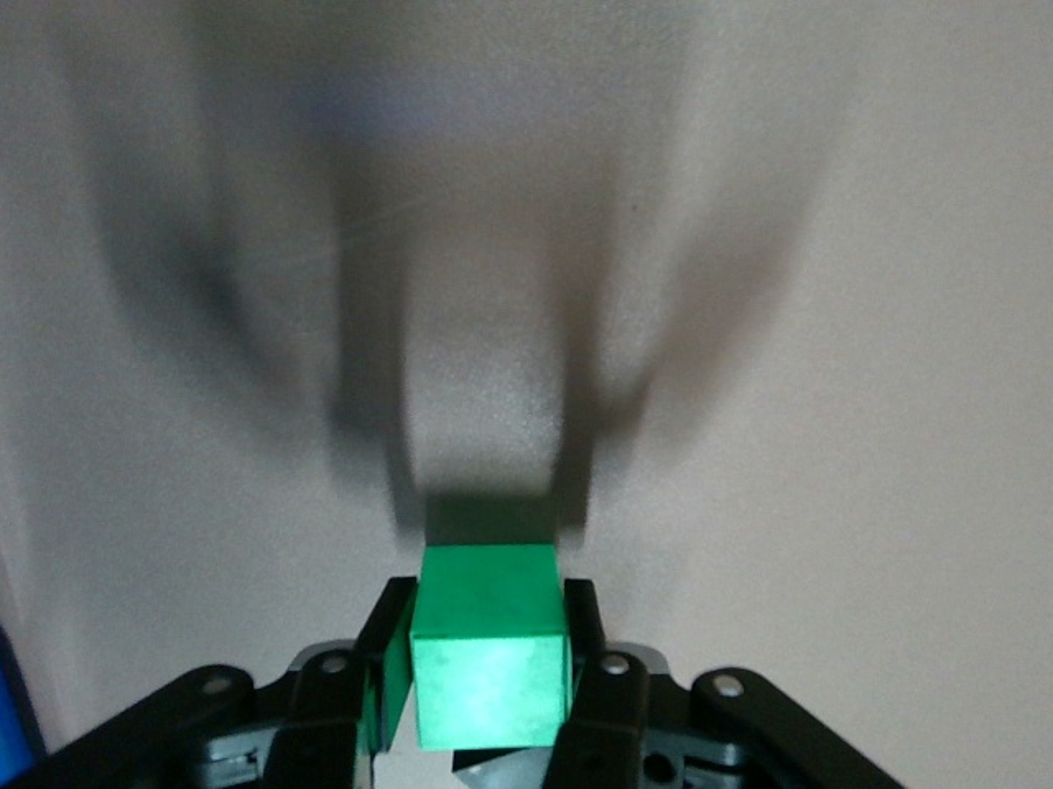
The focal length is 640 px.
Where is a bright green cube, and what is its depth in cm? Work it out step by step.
Location: (487, 633)
Edges: (488, 547), (492, 747)
Size in the image = √((492 - 488)² + (747 - 547)²) = 200 px
True size ≈ 4.5 cm
Distance = focal length · true size / size in the image = 640 · 4.5 / 200 = 14.4 cm
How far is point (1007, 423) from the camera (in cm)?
14.1
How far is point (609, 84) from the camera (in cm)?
11.0
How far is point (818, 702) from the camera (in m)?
0.193
